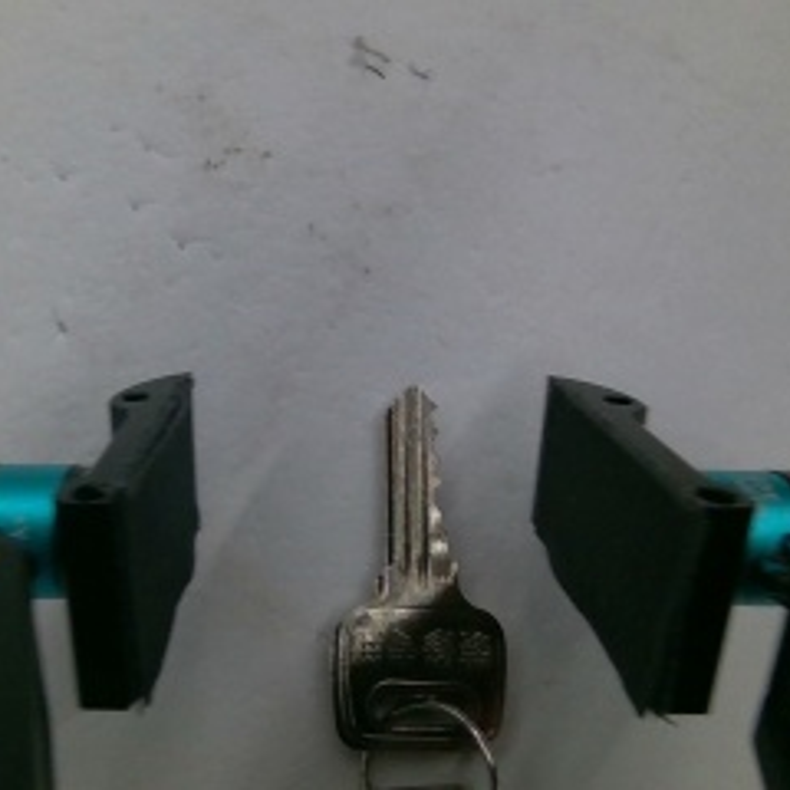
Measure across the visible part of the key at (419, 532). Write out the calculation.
Physical size ≈ 5.4 cm
Edge pixels: (419, 390), (419, 745)
Size in pixels = 745 - 390 = 355 px
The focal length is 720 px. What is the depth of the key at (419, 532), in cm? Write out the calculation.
Depth = focal length · physical size / size in pixels = 720 · 5.4 / 355 = 11.0 cm
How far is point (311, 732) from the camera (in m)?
0.11
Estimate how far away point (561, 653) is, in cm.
10.9
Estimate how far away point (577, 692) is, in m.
0.11
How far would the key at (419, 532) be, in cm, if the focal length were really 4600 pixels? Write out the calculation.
Depth = focal length · physical size / size in pixels = 4600 · 5.4 / 355 = 70.0 cm
